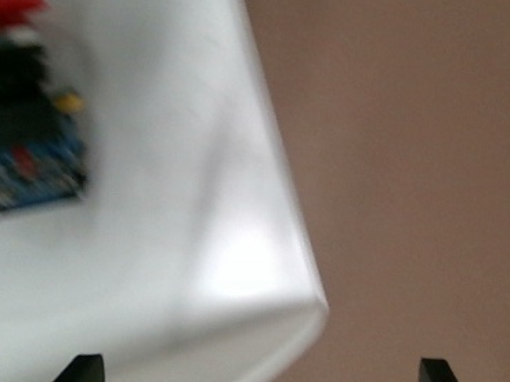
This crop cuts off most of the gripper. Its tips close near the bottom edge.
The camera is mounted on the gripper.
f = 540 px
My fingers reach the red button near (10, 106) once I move 10.9 centimeters left, 8.2 centimeters up and 6.6 centimeters forward.
